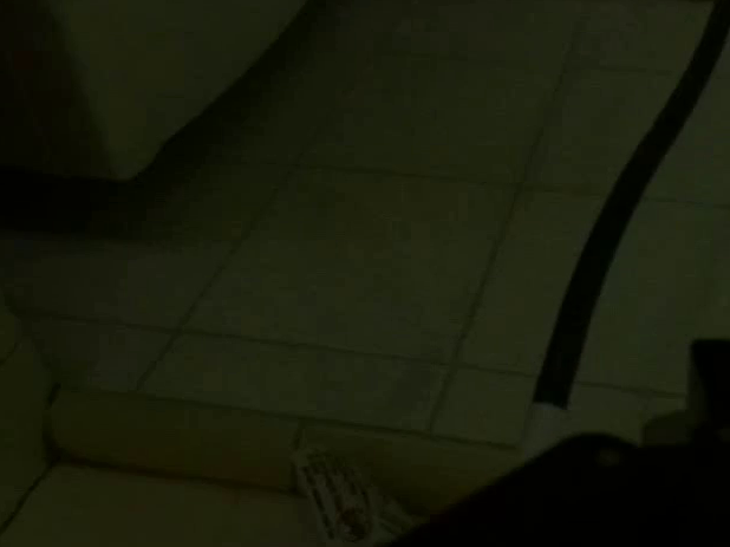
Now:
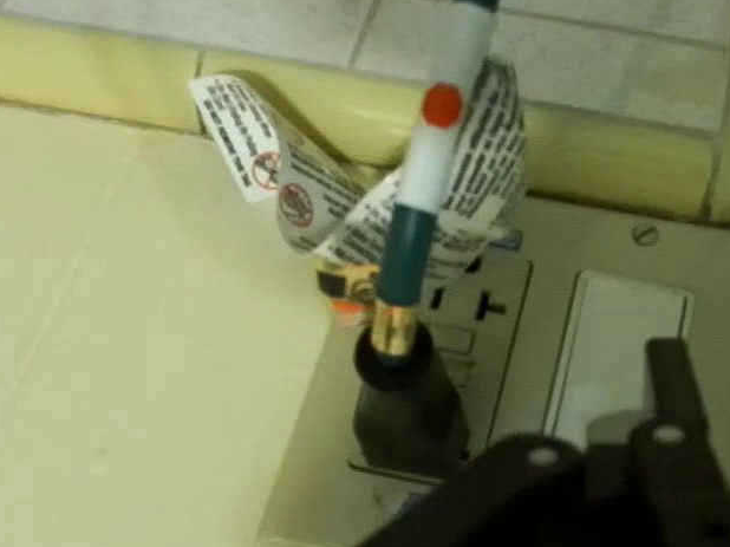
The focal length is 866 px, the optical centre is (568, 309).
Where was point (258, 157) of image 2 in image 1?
[342, 513]
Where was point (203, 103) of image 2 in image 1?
[302, 468]
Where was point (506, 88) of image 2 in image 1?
hidden
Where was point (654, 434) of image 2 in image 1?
on the gripper
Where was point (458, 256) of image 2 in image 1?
out of view
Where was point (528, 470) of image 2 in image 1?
on the gripper
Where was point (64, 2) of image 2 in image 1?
[189, 385]
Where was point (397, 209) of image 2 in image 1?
out of view
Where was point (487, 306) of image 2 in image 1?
out of view
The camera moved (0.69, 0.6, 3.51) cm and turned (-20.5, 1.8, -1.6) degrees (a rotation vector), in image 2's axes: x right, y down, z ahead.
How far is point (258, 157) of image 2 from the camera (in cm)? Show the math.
Match in image 1: (342, 513)
Lens distortion: small
Without the rotation = (342, 513) rotated by (20.5, -1.8, 1.6) degrees = (315, 193)
Disparity in x = 315 − 258 = 57 px
Pixels from centre = 315 − 568 = -253 px
Depth = (focal length × move right − pixels from centre × move ahead) ÷ disparity = (866 × 0.69 − (-253) × 3.51) ÷ 57 = (597.54 − (-888.03)) ÷ 57 = 1485.57 ÷ 57 = 26.1 cm
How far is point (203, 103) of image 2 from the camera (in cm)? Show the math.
Match in image 1: (302, 468)
Lens distortion: small
Without the rotation = (302, 468) rotated by (20.5, -1.8, 1.6) degrees = (272, 147)
Disparity in x = 272 − 203 = 69 px
Pixels from centre = 272 − 568 = -296 px
Depth = (focal length × move right − pixels from centre × move ahead) ÷ disparity = (866 × 0.69 − (-296) × 3.51) ÷ 69 = (597.54 − (-1038.96)) ÷ 69 = 1636.5 ÷ 69 = 23.7 cm
